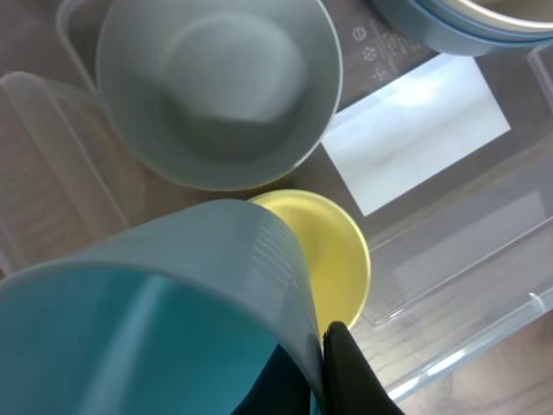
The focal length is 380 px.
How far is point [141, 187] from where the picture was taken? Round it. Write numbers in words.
Twenty-six centimetres.
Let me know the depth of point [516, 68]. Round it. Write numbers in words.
Twenty-five centimetres.
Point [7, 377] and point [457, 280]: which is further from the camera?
Point [457, 280].
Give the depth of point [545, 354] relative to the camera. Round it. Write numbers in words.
Twenty-seven centimetres.
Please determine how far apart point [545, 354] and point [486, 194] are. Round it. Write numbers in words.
Thirteen centimetres.
